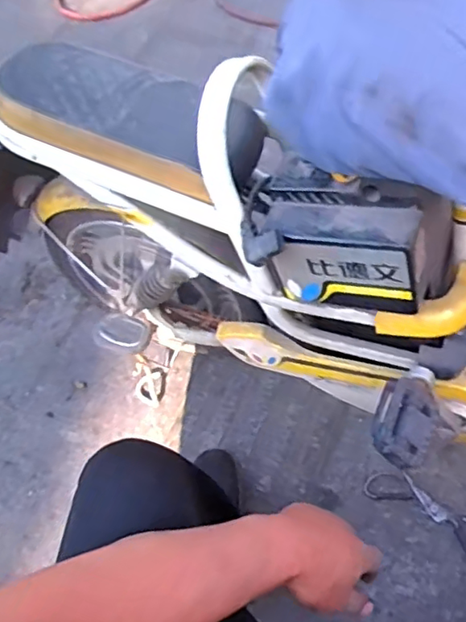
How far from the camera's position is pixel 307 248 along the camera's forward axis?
1.889ft

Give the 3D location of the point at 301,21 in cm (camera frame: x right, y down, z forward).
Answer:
(5.2, -21.6, 43.2)

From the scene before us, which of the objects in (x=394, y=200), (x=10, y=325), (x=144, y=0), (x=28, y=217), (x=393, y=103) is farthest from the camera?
(x=144, y=0)

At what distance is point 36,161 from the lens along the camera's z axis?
2.222 feet

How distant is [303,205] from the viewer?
588 mm

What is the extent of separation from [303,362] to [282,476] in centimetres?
33.9

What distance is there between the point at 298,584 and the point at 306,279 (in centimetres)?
30.2

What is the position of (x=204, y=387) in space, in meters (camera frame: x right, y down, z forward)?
(-0.058, 0.155, 1.142)

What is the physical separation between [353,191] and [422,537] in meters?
0.69

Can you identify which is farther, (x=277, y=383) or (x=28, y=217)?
(x=277, y=383)

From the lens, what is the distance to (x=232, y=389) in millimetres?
1135

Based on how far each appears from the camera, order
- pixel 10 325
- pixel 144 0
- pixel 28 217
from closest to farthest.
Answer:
pixel 28 217 → pixel 10 325 → pixel 144 0

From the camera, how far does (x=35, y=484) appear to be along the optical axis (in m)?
1.08

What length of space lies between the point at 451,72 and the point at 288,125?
143mm

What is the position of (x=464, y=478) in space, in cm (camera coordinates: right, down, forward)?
(42.7, 30.8, 102.6)

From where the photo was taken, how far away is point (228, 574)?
0.44 metres

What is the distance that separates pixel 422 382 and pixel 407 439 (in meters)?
0.07

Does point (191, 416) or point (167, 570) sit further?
point (191, 416)

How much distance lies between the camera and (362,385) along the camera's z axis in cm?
78.3

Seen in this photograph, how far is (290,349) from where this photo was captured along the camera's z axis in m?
0.79

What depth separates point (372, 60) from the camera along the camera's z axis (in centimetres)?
39.0

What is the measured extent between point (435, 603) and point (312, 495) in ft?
0.85
